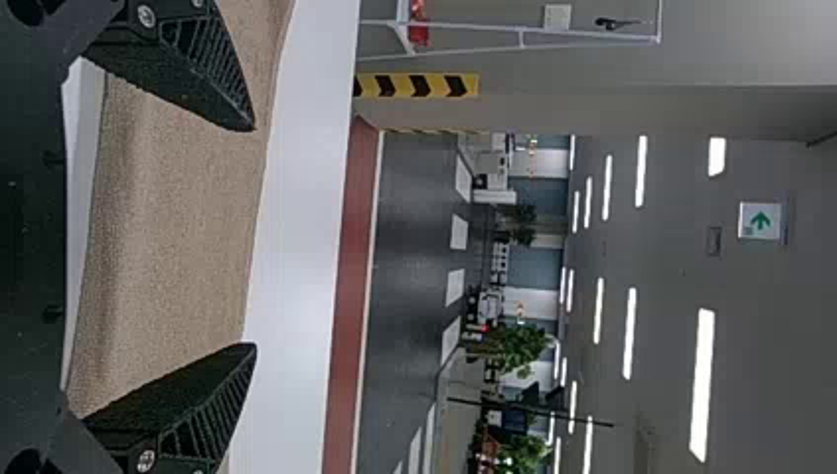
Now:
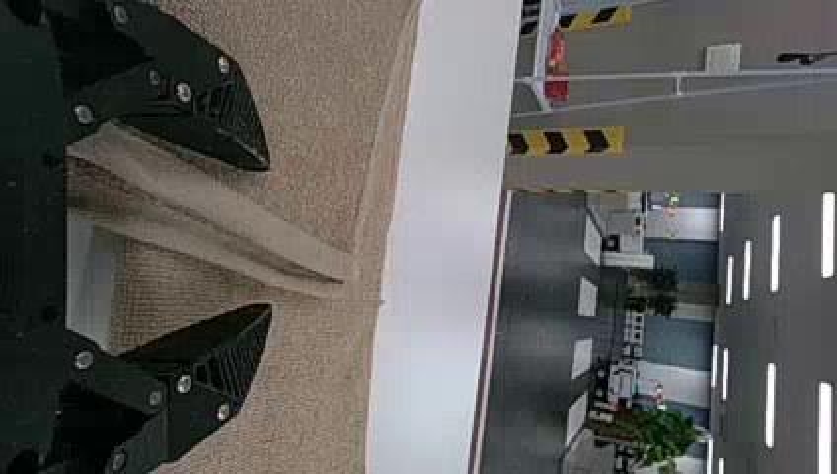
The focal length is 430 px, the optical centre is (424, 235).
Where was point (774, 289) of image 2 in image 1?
[605, 218]
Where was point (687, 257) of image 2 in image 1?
[544, 193]
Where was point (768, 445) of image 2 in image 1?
[595, 342]
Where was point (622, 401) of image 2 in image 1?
[489, 322]
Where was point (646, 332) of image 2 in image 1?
[510, 261]
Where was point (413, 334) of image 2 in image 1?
[277, 240]
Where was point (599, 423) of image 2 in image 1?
[470, 342]
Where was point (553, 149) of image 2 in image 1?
[418, 92]
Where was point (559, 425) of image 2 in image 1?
[435, 347]
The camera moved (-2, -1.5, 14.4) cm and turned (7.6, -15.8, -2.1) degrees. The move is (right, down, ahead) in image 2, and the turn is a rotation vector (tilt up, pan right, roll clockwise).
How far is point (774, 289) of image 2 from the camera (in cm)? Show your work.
In image 1: (605, 218)
Lens distortion: small
Without the rotation = (605, 218) rotated by (-7.6, 15.8, 2.1) degrees = (769, 288)
Shift in x = 769 - 774 = -5 px, too small to triangulate
Depth ~ 671.3 cm
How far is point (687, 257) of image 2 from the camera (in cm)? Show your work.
In image 1: (544, 193)
Lens distortion: small
Without the rotation = (544, 193) rotated by (-7.6, 15.8, 2.1) degrees = (686, 256)
Shift in x = 686 - 687 = -1 px, too small to triangulate
Depth ~ 1164.1 cm
